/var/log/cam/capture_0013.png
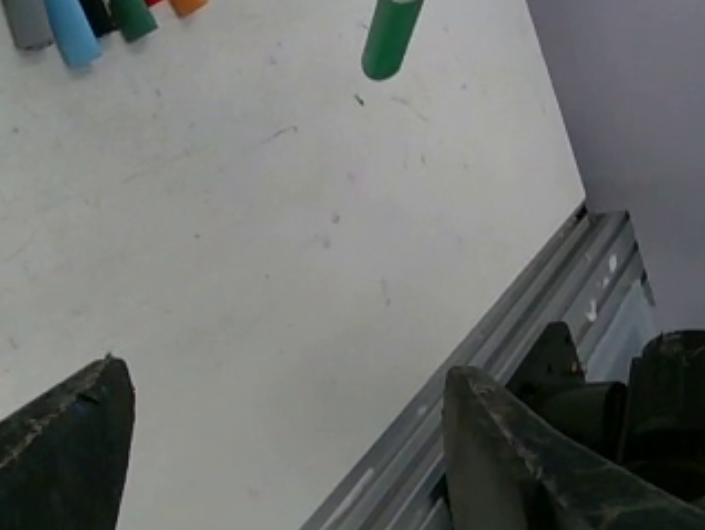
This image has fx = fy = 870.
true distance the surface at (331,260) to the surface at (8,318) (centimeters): 17.9
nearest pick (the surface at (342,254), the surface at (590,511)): surface at (590,511)
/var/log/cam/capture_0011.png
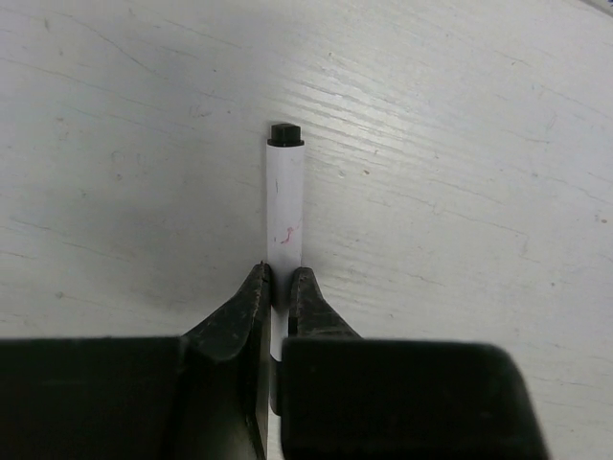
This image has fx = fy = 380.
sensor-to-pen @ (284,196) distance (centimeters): 13.6
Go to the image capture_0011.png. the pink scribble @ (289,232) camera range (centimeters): 14.2
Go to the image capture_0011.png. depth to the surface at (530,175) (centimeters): 15.2
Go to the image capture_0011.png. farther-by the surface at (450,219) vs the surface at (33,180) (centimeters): 2.4
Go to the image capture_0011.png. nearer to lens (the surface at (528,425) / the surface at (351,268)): surface at (528,425)
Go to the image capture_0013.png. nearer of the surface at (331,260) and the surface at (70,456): surface at (70,456)
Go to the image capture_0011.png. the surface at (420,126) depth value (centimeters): 13.9
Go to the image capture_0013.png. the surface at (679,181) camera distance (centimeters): 73.8
